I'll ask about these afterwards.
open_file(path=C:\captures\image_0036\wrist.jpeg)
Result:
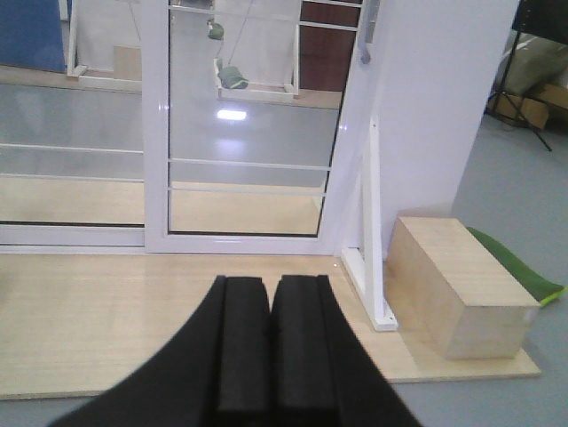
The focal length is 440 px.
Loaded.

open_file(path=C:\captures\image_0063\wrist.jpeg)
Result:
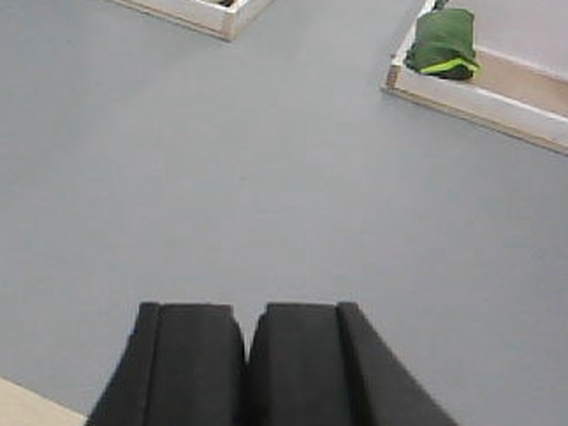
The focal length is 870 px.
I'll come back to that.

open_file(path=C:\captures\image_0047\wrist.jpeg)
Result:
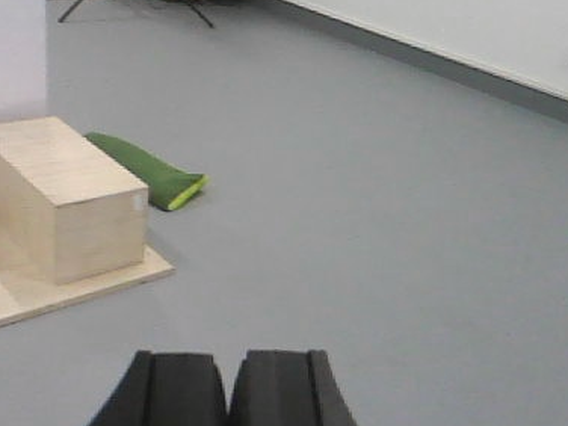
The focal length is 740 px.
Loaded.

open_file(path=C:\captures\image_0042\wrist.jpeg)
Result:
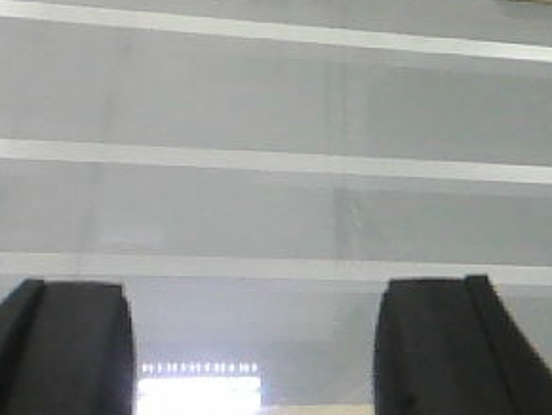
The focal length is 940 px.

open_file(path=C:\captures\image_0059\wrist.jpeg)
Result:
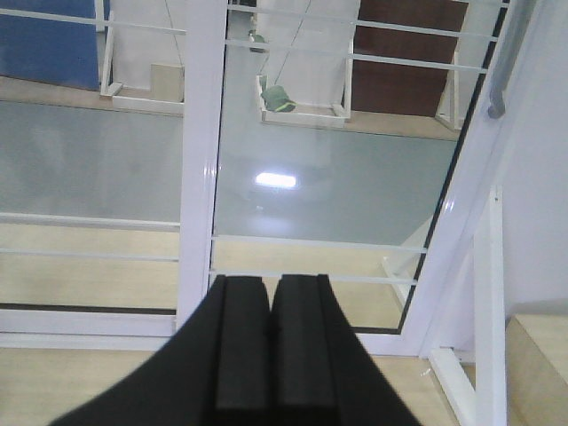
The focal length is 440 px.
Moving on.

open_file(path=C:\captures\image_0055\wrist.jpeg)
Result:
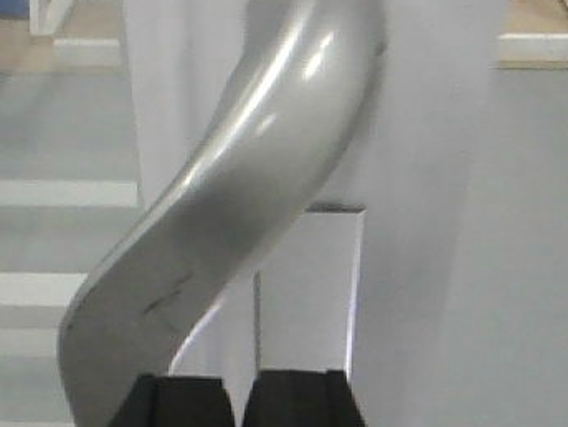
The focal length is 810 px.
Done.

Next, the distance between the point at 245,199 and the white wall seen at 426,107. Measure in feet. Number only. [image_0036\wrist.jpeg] 2.3
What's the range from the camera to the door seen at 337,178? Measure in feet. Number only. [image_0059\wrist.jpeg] 3.5
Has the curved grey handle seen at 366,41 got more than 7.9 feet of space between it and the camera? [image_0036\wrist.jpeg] No.
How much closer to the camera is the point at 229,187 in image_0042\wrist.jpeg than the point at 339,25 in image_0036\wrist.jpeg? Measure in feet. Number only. 3.1
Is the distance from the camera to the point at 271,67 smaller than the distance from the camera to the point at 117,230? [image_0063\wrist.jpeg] No.
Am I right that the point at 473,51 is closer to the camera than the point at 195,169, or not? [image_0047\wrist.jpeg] No.
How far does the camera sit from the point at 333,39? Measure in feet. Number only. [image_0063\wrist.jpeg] 9.3
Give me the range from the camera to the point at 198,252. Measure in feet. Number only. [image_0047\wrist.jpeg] 6.3
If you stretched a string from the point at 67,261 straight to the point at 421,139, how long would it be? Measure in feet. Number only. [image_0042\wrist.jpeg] 0.6
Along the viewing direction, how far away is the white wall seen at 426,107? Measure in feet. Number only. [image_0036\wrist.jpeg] 5.0
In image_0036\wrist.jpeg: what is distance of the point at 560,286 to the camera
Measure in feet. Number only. 5.5
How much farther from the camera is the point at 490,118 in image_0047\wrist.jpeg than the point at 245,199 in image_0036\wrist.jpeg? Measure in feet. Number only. 5.4
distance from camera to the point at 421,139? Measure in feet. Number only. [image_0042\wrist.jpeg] 1.4
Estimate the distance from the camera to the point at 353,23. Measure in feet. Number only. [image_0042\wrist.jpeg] 1.3
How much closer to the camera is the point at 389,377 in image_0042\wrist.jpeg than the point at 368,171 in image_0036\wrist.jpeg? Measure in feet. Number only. 4.6
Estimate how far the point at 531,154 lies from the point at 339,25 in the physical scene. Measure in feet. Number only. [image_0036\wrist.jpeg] 8.3
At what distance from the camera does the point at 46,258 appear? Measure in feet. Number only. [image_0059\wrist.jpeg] 3.7
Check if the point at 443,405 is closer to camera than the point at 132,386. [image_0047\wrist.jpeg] No.
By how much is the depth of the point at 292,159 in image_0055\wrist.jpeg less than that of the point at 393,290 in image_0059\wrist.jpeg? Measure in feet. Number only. 3.6
